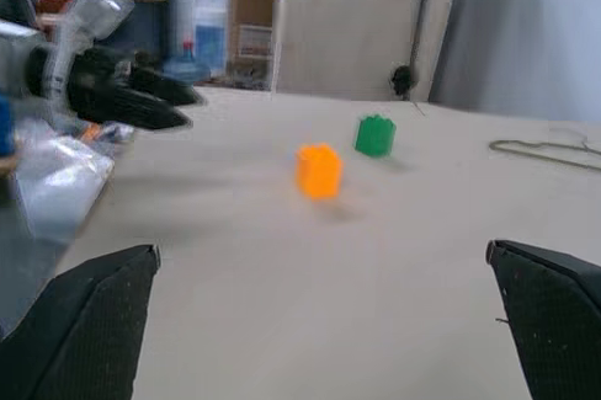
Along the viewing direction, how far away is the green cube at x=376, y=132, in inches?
approximately 22.4 inches

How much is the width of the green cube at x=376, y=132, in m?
approximately 0.043 meters

